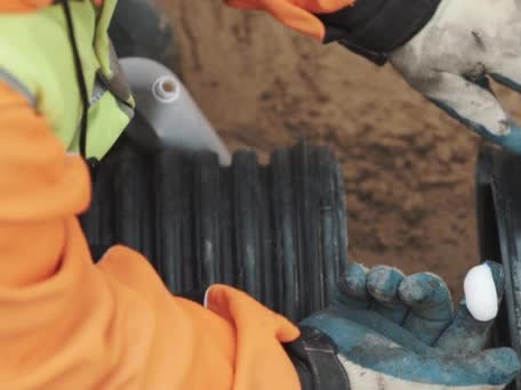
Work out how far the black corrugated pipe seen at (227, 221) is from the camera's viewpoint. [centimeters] 158.7 centimeters.
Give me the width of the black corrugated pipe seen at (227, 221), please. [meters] 0.169 meters.
